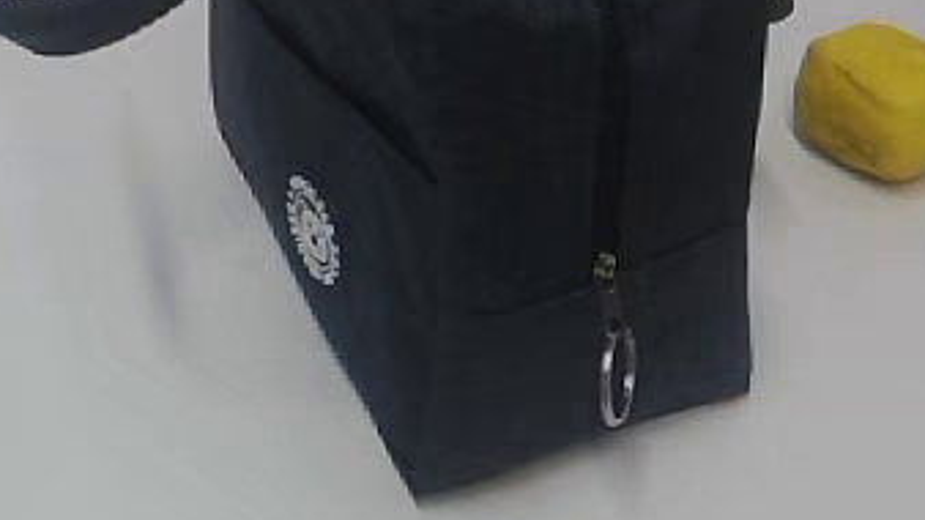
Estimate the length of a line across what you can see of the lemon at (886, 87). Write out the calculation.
True span ≈ 5.7 cm
Edges: (859, 168), (905, 31)
Span in pixels = √((905 - 859)² + (168 - 31)²) = 145 px
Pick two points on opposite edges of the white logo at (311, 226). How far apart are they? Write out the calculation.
True span ≈ 3.8 cm
Edges: (295, 176), (331, 285)
Span in pixels = √((331 - 295)² + (285 - 176)²) = 115 px
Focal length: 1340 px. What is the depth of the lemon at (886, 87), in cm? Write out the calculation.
Distance = focal length × true span / span in pixels = 1340 × 5.7 / 145 = 52.7 cm
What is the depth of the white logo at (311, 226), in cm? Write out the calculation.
Distance = focal length × true span / span in pixels = 1340 × 3.8 / 115 = 44.3 cm
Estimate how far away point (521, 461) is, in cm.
45.6
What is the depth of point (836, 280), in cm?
50.0
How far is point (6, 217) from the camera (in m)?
0.550
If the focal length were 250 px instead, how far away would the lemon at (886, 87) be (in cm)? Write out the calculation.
Distance = focal length × true span / span in pixels = 250 × 5.7 / 145 = 9.8 cm
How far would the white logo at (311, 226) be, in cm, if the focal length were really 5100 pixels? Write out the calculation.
Distance = focal length × true span / span in pixels = 5100 × 3.8 / 115 = 168.5 cm
